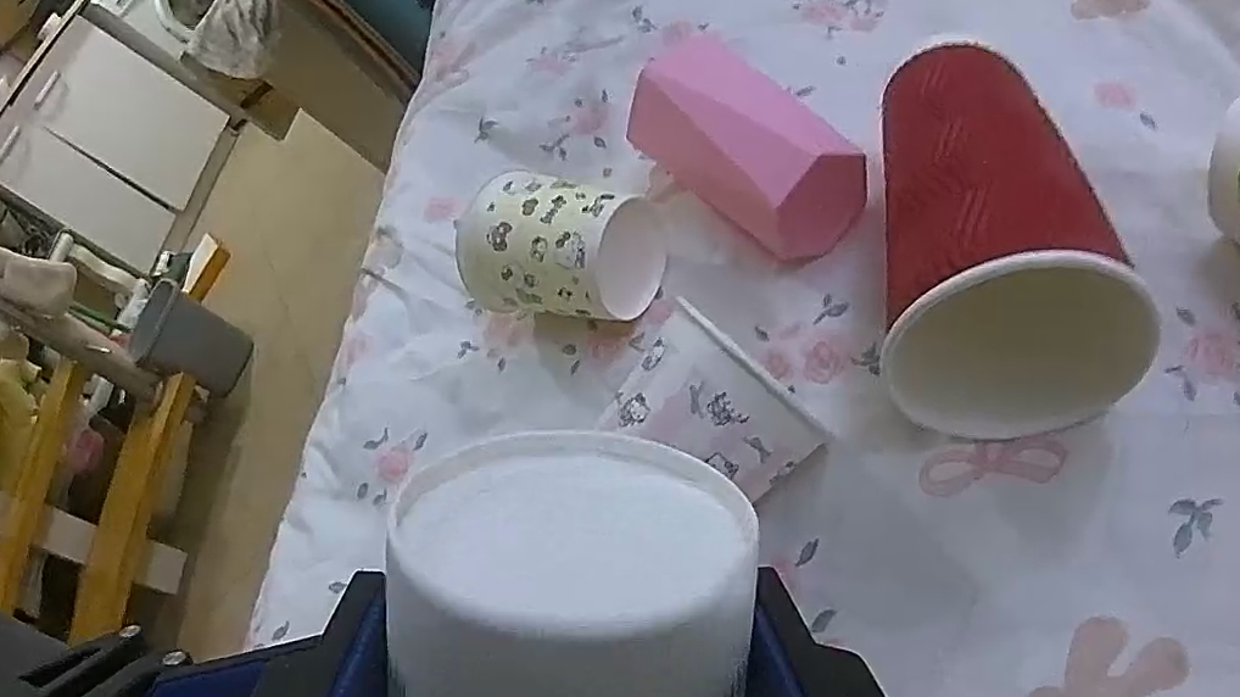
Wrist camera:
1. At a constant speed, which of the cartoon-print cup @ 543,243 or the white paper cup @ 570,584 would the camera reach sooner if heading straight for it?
The white paper cup.
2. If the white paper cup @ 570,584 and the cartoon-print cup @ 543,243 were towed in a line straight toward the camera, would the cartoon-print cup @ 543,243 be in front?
No.
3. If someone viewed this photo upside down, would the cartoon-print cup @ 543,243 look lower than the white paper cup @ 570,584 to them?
Yes.
